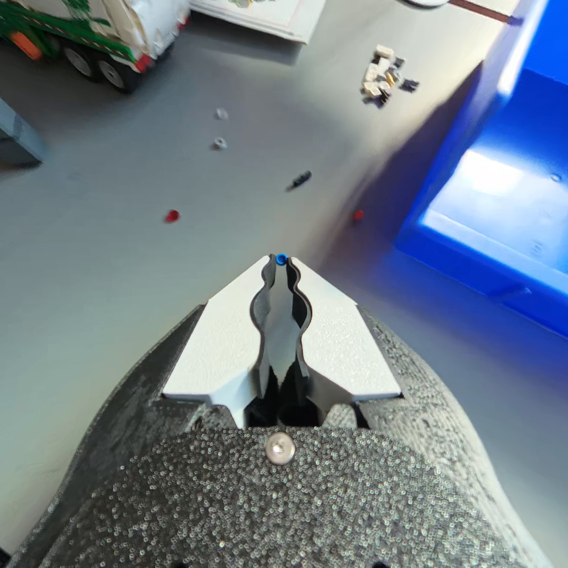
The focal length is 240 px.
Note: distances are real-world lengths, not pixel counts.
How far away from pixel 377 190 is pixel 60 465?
0.869 feet

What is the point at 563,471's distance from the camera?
0.135 m

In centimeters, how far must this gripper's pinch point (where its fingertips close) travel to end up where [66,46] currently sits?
24.4

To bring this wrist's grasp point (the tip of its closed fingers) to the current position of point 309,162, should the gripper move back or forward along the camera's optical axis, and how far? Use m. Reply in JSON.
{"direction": "forward", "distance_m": 0.044}

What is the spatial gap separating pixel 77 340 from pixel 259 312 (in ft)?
0.416

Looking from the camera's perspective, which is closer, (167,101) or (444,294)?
(444,294)

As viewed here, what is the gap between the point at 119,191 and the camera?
0.179m

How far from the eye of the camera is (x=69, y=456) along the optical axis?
127 millimetres

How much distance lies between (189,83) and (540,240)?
0.319m

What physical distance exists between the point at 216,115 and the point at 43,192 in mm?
146

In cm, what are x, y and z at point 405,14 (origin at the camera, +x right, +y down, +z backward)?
(13.6, -30.2, -26.7)

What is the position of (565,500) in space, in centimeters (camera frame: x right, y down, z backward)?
(15.5, 11.9, -13.1)

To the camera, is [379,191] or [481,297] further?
[379,191]

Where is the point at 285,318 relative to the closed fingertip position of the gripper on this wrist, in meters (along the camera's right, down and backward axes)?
(0.002, 0.038, -0.005)

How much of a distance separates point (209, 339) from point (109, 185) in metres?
0.174

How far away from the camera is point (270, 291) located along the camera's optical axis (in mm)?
162

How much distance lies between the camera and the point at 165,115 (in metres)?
0.204

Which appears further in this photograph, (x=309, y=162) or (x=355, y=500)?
(x=309, y=162)

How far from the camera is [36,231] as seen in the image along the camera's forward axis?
0.166 meters

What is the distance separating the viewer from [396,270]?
0.558ft

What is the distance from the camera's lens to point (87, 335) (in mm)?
147

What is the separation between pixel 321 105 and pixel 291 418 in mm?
255

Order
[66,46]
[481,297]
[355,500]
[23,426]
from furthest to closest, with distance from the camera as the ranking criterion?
1. [66,46]
2. [481,297]
3. [23,426]
4. [355,500]

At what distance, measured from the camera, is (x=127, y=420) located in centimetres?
5.8

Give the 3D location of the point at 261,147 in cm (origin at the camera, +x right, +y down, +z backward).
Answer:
(-1.9, -11.4, -19.9)

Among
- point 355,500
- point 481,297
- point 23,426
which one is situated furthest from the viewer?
point 481,297

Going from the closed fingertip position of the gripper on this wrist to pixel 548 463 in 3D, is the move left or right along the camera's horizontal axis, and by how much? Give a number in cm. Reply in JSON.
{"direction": "right", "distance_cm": 15.2}
